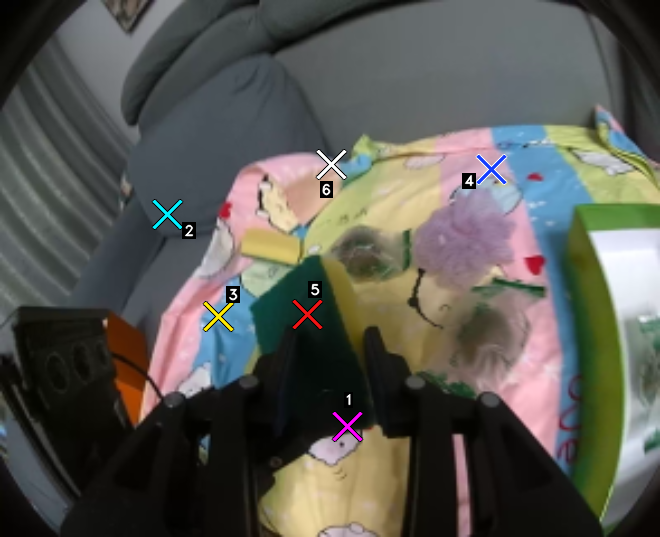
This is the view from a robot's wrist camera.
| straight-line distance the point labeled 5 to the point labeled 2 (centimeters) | 73 |
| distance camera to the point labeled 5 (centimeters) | 12 |
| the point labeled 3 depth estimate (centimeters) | 37 |
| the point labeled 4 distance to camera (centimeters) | 32 |
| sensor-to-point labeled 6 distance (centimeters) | 45 |
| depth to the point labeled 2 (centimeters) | 63 |
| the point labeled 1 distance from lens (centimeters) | 10 |
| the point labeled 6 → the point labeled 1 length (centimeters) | 44 |
